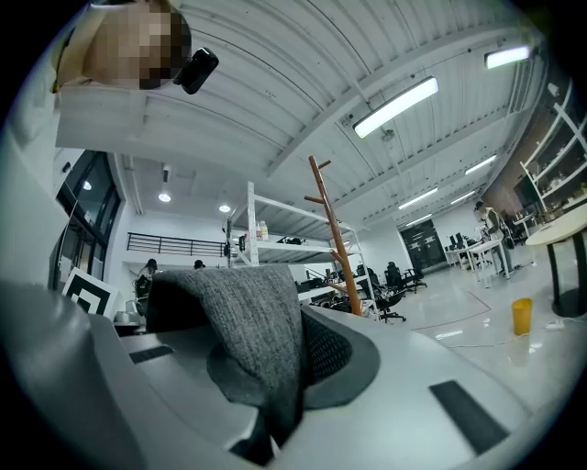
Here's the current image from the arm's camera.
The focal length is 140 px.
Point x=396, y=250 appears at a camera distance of 425.6 cm.
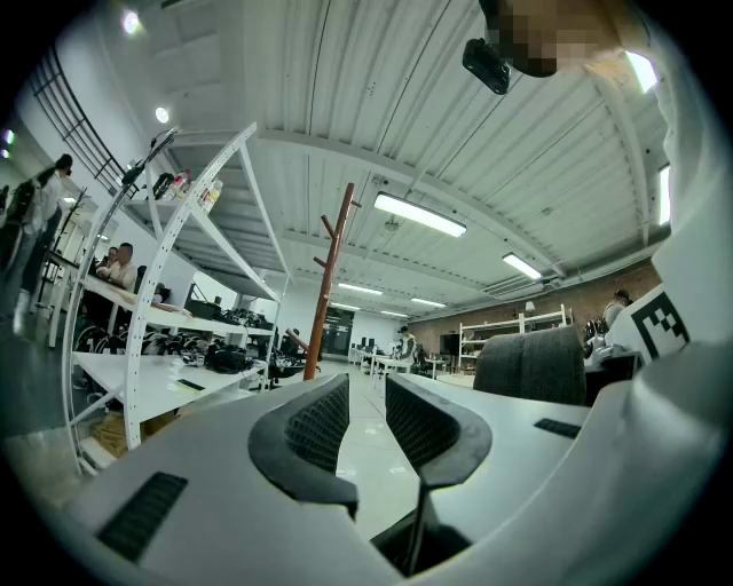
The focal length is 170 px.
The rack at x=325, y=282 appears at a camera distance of 55.4 cm.
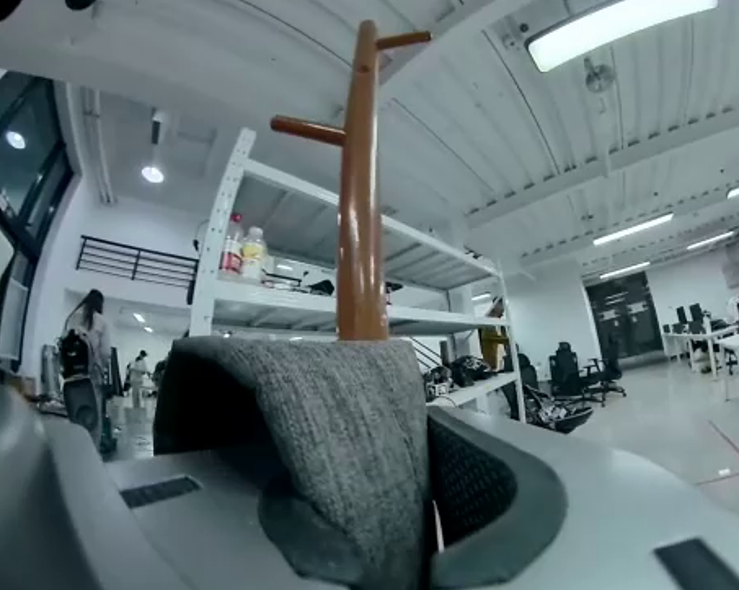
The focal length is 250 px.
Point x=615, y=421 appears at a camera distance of 200.0 cm.
